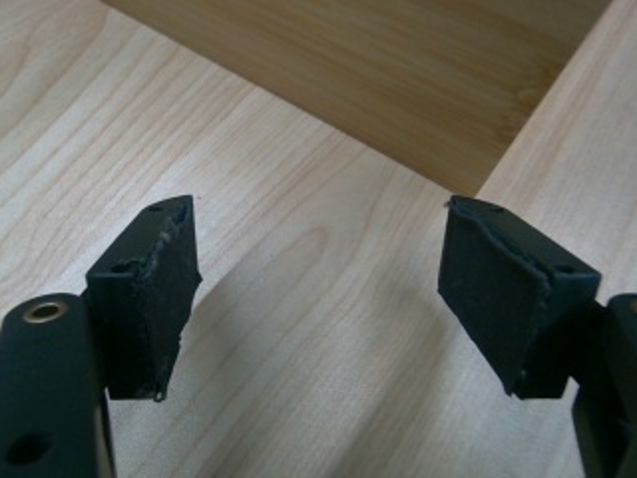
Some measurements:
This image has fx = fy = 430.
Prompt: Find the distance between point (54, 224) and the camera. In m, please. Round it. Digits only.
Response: 0.11

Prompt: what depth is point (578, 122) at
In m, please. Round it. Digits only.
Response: 0.14

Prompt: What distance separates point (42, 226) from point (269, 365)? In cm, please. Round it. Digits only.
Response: 7

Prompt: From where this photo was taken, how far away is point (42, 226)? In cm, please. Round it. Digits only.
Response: 11

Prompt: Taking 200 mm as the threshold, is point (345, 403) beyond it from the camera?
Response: No

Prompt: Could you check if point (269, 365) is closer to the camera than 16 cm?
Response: Yes

